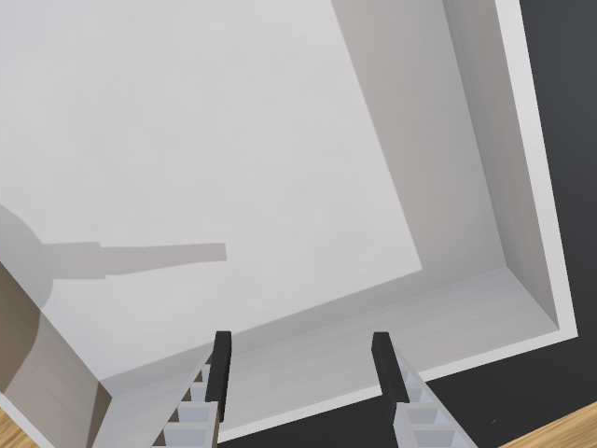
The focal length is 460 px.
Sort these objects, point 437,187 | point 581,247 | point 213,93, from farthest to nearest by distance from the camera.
1. point 581,247
2. point 437,187
3. point 213,93

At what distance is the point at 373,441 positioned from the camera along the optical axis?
0.285m

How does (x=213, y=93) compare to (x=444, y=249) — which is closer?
(x=213, y=93)

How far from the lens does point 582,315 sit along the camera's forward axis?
246 millimetres

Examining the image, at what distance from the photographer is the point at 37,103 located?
0.598 feet

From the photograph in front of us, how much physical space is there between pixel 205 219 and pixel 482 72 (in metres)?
0.127

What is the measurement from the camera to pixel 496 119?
164 millimetres

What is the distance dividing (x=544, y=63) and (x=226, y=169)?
13.6 cm

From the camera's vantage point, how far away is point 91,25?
17.0 centimetres

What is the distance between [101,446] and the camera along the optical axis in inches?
8.94

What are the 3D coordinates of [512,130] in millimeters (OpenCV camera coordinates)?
(70, -31, 153)

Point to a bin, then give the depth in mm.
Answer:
(213, 200), 205 mm

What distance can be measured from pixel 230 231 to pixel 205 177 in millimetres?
29

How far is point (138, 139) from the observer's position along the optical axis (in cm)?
19.1

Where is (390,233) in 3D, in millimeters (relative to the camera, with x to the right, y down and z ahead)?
(43, 5, 216)

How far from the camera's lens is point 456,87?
0.613ft

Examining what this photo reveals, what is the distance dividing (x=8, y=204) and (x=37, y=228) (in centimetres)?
1.6

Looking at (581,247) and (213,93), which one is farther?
(581,247)
